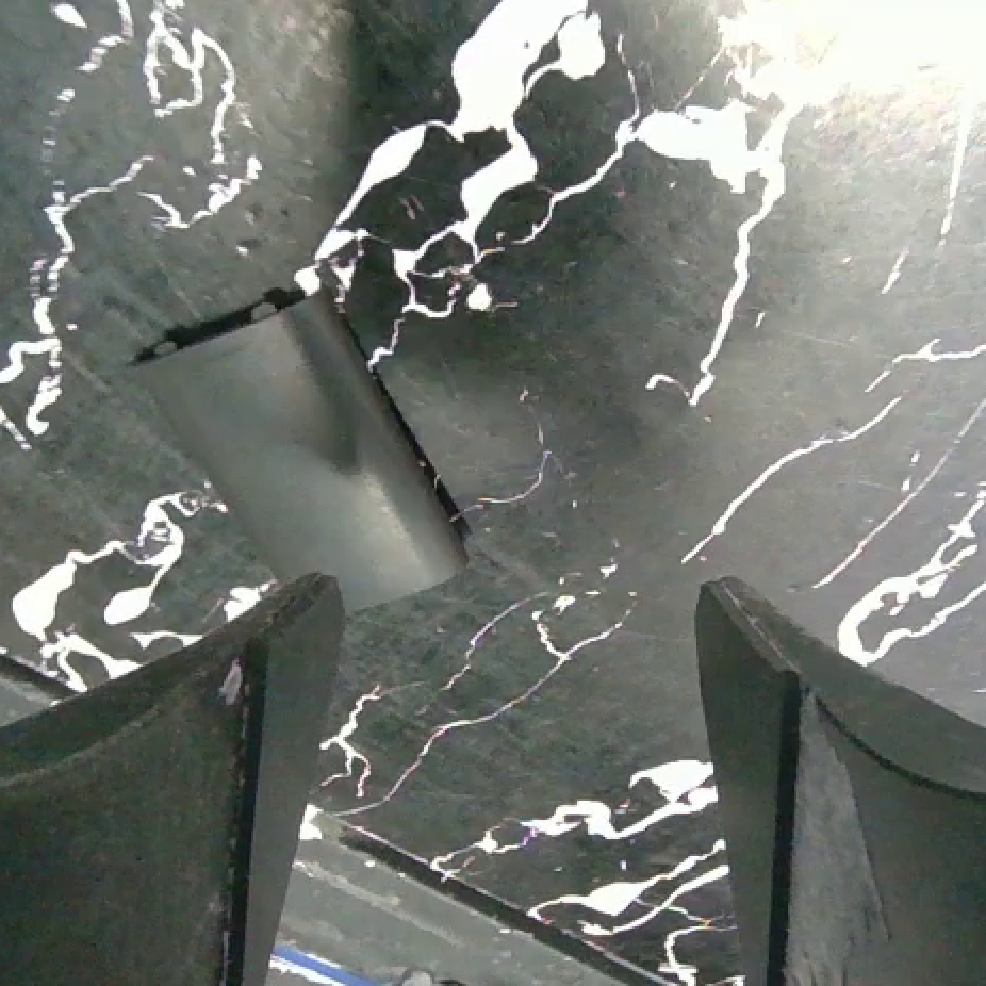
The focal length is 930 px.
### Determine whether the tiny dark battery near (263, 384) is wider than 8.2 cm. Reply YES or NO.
NO.

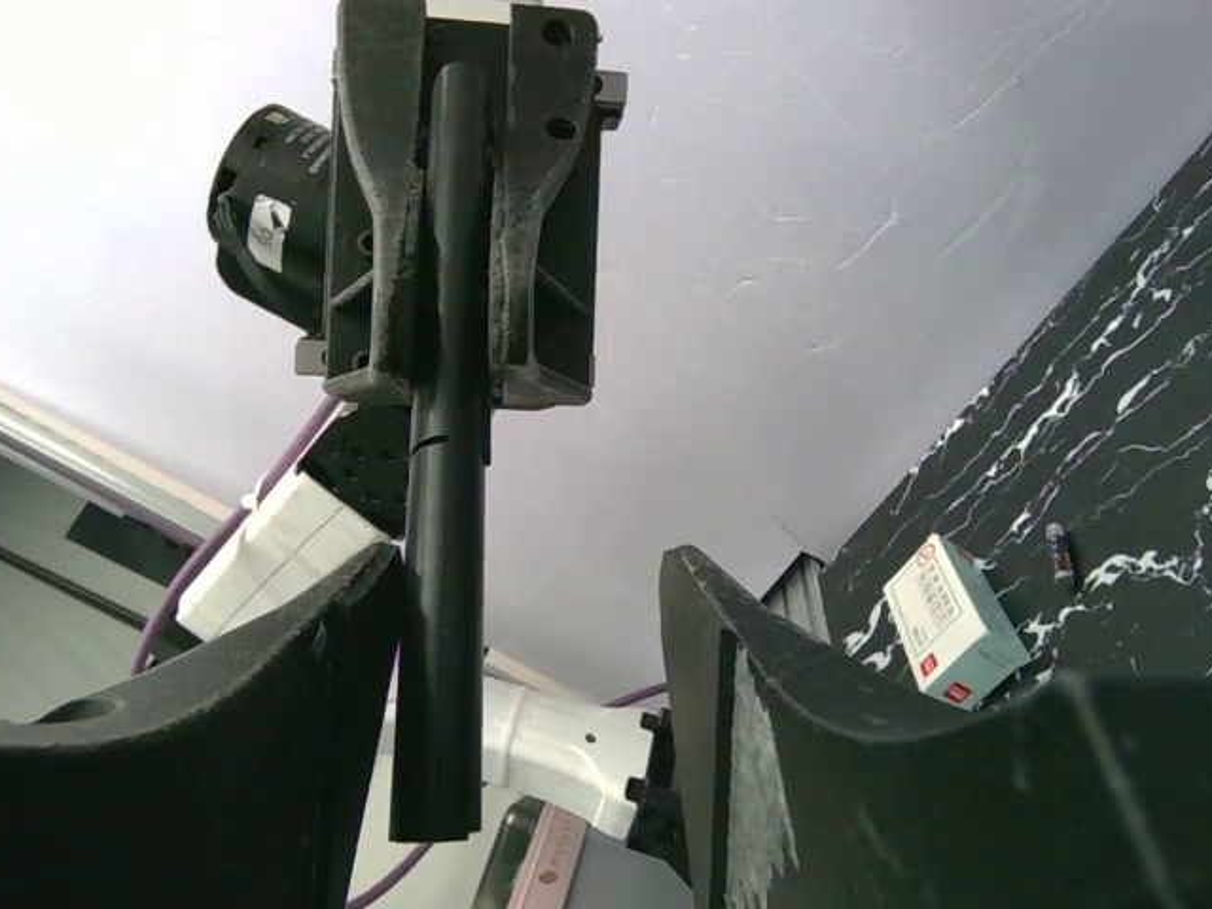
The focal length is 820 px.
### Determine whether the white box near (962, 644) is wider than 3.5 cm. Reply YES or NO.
YES.

